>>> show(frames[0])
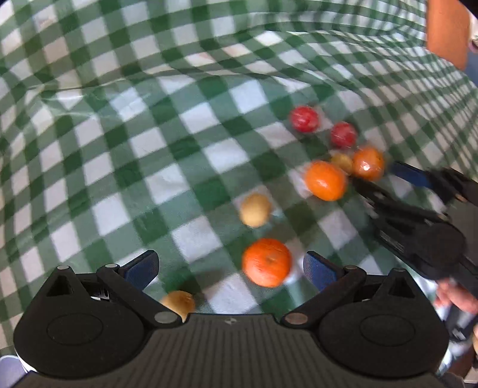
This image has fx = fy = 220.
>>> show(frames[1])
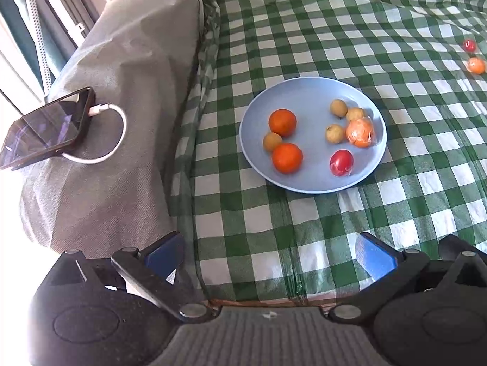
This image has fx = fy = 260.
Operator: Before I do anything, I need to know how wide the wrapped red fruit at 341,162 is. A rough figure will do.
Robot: around 30 millimeters
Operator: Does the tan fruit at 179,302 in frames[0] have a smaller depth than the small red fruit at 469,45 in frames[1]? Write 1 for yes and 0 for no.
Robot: 1
